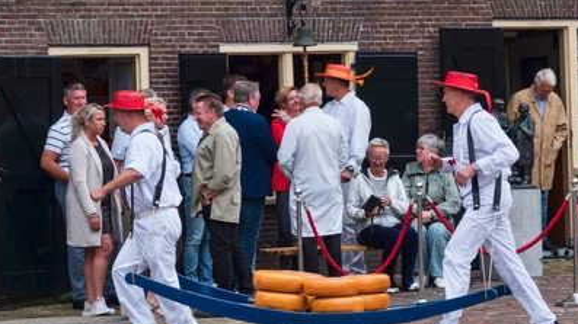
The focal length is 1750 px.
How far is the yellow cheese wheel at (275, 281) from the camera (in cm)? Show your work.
Opposite edges: (252, 279), (303, 281)
Physical size ~ 37.1 cm
Size in the image = sqrt((303 - 252)**2 + (281 - 279)**2) = 51 px
Distance = focal length * physical size / size in the image = 1750 * 37.1 / 51 = 1273.0 cm
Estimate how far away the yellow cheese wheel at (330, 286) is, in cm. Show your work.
Opposite edges: (302, 287), (358, 286)
Physical size ~ 40.1 cm
Size in the image = sqrt((358 - 302)**2 + (287 - 286)**2) = 56 px
Distance = focal length * physical size / size in the image = 1750 * 40.1 / 56 = 1253.1 cm
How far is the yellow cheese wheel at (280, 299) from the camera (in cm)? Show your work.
Opposite edges: (253, 299), (307, 303)
Physical size ~ 38.7 cm
Size in the image = sqrt((307 - 253)**2 + (303 - 299)**2) = 54 px
Distance = focal length * physical size / size in the image = 1750 * 38.7 / 54 = 1254.2 cm
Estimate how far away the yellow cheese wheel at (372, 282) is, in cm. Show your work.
Opposite edges: (352, 278), (388, 276)
Physical size ~ 26.5 cm
Size in the image = sqrt((388 - 352)**2 + (278 - 276)**2) = 36 px
Distance = focal length * physical size / size in the image = 1750 * 26.5 / 36 = 1288.2 cm
